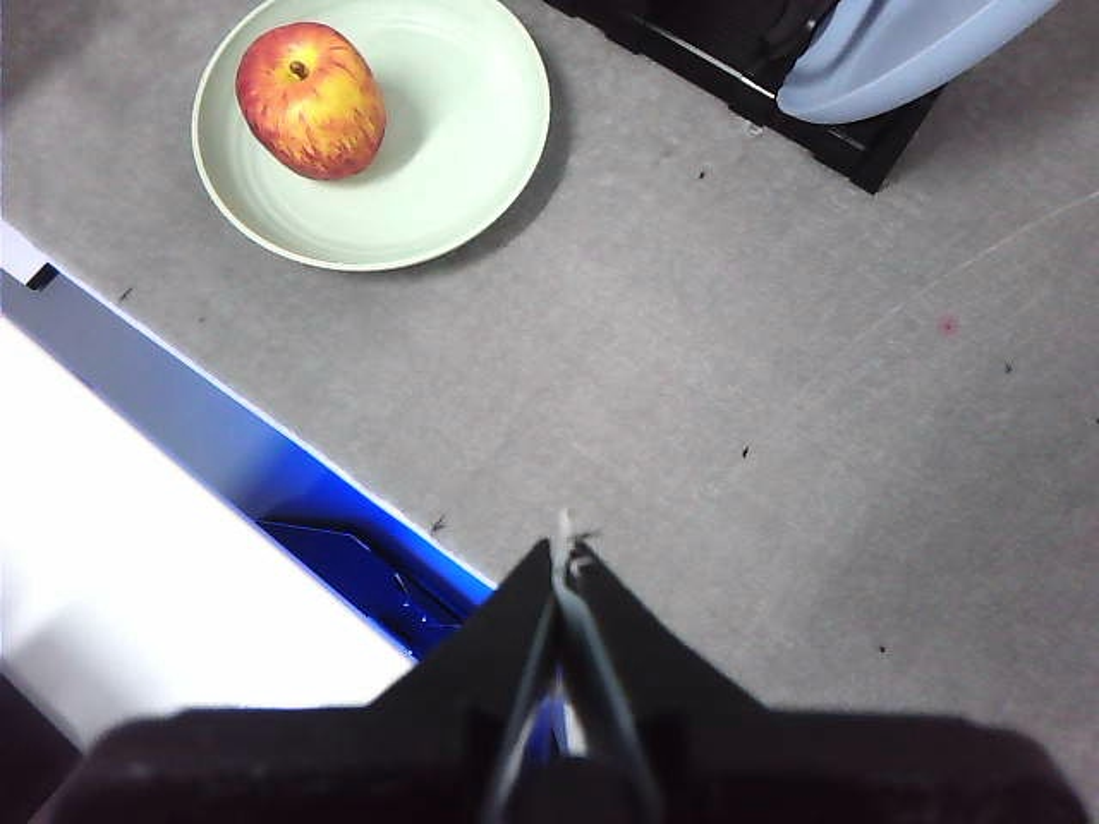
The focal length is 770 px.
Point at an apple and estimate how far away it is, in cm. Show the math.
Location: (311, 102)
Edges: (266, 148), (360, 54)
Size in pixels = √((360 − 266)² + (148 − 54)²) = 133 px
True size ≈ 6.8 cm
Distance = focal length × true size ÷ size in pixels = 770 × 6.8 ÷ 133 = 39.4 cm
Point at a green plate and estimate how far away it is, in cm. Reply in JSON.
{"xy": [455, 64], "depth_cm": 46.5}
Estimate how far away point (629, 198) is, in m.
0.446
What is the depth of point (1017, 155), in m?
0.451
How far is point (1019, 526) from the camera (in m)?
0.392
